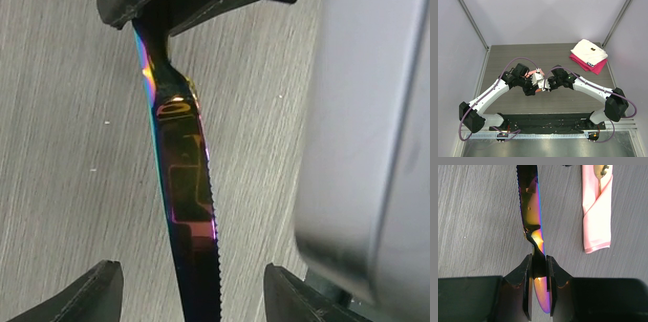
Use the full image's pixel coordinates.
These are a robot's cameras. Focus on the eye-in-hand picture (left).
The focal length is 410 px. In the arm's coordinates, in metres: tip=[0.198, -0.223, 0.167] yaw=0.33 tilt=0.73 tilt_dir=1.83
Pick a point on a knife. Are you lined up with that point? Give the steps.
Knife: at (186, 194)
Where the gripper would land if lowered vertically: (192, 264)
Error right in the image ≈ -0.002 m
Error up in the image ≈ 0.026 m
Image right, in the arm's axes = (cos(yaw), sin(yaw)) = (cos(0.33), sin(0.33)) = (0.946, 0.324)
Image up, in the arm's axes = (-sin(yaw), cos(yaw)) = (-0.324, 0.946)
Move = error right × image right + error up × image up = -0.002 × (0.946, 0.324) + 0.026 × (-0.324, 0.946) = (-0.010, 0.024) m
New position = tip + move = (0.198, -0.223) + (-0.010, 0.024) = (0.188, -0.199) m
Distance to move = √((-0.010)² + 0.024²) = 0.026 m
Lined up (within 0.02 m)? 0.026 ≥ 0.02, so no
